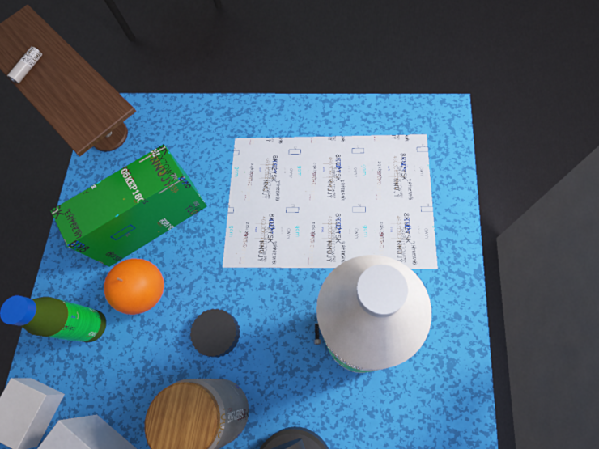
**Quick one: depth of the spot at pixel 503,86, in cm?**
Approx. 147.5 cm.

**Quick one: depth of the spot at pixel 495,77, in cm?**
Approx. 149.1 cm.

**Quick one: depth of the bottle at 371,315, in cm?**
Approx. 25.8 cm.

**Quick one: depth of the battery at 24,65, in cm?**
Approx. 53.7 cm.

